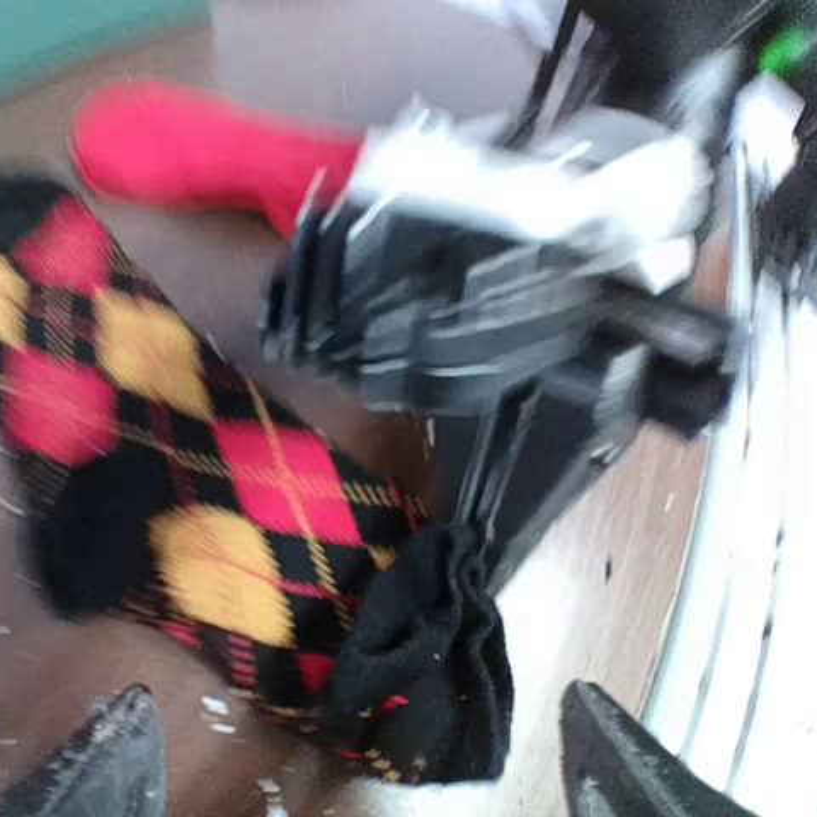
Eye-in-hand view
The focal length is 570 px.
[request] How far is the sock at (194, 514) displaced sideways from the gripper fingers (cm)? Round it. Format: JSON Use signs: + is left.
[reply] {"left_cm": 5}
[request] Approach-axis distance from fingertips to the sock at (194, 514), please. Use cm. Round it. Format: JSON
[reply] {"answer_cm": 7}
